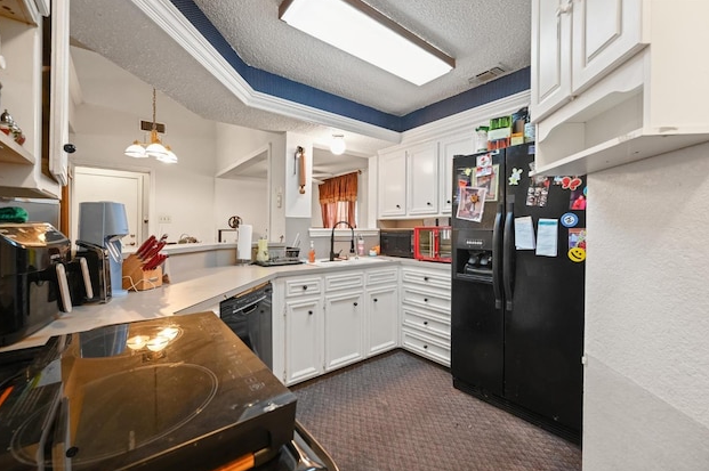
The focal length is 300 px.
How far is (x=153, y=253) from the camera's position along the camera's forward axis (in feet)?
5.37

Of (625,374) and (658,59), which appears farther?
(625,374)

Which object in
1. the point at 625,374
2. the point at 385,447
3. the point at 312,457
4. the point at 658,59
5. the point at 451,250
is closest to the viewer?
the point at 312,457

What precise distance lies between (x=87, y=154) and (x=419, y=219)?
4.17 metres

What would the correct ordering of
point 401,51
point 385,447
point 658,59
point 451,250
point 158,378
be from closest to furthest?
point 158,378, point 658,59, point 385,447, point 401,51, point 451,250

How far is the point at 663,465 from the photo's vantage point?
838 millimetres

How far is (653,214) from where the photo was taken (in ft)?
2.87

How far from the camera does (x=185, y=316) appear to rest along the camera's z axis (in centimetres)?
104

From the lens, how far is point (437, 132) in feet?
9.57

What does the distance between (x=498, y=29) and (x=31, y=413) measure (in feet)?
8.38

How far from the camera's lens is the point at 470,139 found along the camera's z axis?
2.70 meters

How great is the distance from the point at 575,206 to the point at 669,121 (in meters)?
1.11

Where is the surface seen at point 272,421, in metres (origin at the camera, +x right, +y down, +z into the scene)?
(-0.13, 0.28, 0.46)

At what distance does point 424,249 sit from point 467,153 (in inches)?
36.8

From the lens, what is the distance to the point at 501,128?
217 centimetres

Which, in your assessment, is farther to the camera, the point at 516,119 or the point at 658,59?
the point at 516,119

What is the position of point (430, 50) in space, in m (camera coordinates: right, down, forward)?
(0.51, -1.24, 2.05)

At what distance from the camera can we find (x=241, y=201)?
5.19 metres

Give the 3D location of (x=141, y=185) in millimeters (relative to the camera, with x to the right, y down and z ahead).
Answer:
(-2983, -701, 4217)

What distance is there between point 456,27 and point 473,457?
2.48 meters

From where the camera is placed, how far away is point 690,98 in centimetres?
69

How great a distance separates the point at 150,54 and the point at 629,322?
2.39 meters

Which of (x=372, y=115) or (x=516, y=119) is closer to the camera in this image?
(x=516, y=119)
